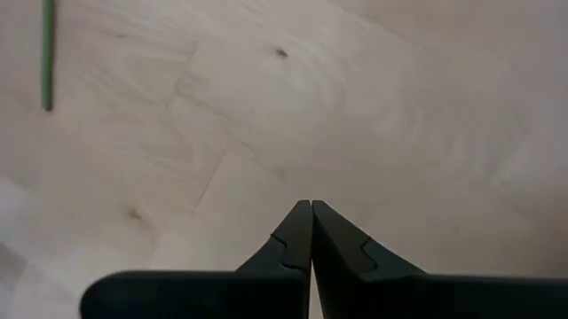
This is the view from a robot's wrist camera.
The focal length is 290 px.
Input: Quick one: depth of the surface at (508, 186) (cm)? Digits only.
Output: 13.5
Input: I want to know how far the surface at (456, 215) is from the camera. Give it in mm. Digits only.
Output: 140
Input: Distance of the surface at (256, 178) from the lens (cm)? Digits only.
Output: 15.8
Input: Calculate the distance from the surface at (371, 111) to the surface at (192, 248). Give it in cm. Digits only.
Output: 12.8
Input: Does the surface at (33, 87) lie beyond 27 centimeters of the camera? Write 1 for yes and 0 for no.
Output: 0
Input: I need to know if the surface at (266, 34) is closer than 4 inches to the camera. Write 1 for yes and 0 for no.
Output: 0
